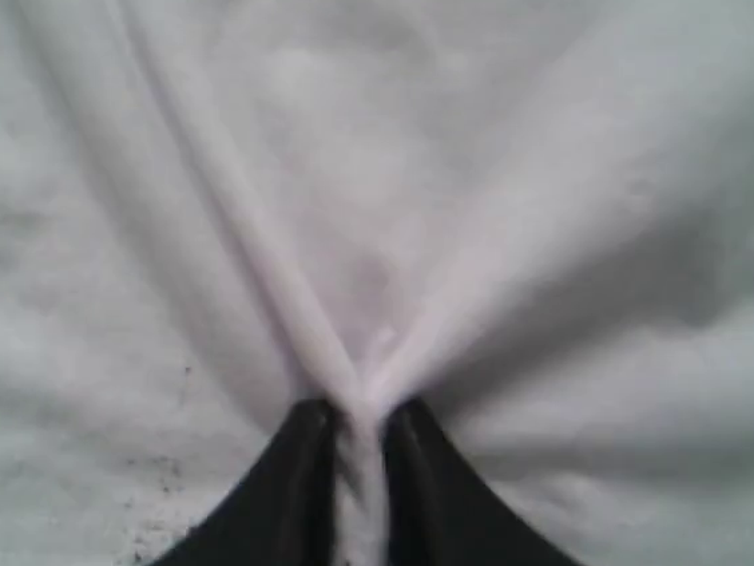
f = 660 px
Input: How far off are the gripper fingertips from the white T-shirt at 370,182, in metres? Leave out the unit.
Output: 0.05
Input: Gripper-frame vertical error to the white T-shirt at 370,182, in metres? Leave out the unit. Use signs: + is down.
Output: -0.05
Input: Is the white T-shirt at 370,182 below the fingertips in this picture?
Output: no
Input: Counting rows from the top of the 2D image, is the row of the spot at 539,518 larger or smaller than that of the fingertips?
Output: larger
